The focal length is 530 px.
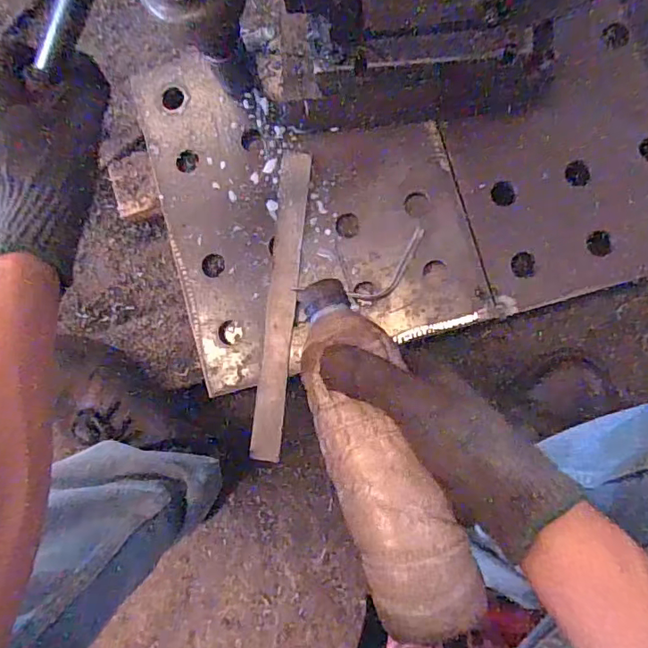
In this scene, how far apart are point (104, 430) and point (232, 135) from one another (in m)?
0.34

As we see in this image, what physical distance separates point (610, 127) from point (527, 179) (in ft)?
0.31

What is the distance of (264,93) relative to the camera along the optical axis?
560mm

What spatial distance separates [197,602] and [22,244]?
0.54 meters

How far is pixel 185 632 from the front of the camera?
650 millimetres

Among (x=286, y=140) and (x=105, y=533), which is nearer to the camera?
(x=105, y=533)

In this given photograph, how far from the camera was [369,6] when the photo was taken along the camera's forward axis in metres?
0.52

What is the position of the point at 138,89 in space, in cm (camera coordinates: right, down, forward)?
(-20.6, -26.1, 58.1)

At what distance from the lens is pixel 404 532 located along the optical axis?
0.965 ft

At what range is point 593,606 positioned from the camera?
10.72 inches

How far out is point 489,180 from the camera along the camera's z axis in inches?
20.96

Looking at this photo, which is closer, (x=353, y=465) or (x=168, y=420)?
(x=353, y=465)

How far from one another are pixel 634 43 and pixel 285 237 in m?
0.40

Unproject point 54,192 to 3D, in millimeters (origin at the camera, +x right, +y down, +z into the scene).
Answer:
(-148, -72, 288)

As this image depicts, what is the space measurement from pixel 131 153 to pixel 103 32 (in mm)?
186

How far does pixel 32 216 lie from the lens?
10.98 inches

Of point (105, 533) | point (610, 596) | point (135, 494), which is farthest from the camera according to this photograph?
point (135, 494)

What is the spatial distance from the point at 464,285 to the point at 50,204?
0.38m

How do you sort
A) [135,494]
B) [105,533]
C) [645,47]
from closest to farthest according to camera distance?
[105,533] → [135,494] → [645,47]

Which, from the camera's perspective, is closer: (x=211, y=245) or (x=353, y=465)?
(x=353, y=465)

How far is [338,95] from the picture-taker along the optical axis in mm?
545

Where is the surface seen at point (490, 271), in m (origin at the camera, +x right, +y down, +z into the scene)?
(0.167, -0.053, 0.528)

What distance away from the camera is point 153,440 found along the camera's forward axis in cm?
53.3
